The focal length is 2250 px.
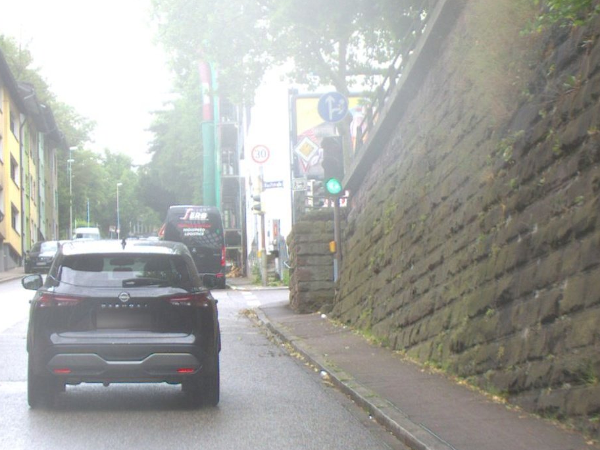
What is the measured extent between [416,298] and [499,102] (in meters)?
8.22

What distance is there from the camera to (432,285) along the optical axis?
28.9 metres

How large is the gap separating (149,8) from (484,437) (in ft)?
99.5

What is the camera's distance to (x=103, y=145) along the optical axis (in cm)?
2026

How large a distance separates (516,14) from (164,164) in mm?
4282

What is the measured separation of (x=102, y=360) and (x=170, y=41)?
27.3 metres

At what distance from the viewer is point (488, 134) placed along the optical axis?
2547cm

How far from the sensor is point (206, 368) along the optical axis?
20.3 meters

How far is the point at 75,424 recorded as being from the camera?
20.2 metres

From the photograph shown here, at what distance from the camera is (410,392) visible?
22189 mm

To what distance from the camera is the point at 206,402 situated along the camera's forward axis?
66.9 ft

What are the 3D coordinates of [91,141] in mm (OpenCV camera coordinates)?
(-1884, -746, 20311)

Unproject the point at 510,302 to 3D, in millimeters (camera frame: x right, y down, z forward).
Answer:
(2004, 738, 21550)

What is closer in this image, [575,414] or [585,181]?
[575,414]

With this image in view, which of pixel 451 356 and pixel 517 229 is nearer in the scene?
pixel 517 229

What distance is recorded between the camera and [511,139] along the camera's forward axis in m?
22.9

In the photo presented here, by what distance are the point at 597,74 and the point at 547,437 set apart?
11.7 ft

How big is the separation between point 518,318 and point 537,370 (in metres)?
1.69

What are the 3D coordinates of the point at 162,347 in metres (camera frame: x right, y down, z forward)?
(-1.24, 1.10, 20.27)

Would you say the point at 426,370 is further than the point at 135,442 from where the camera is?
Yes

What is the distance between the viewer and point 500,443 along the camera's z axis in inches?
647

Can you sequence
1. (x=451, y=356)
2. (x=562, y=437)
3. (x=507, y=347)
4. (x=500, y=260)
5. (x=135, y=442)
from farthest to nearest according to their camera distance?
(x=451, y=356) > (x=500, y=260) > (x=507, y=347) > (x=135, y=442) > (x=562, y=437)

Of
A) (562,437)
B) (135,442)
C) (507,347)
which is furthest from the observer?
(507,347)
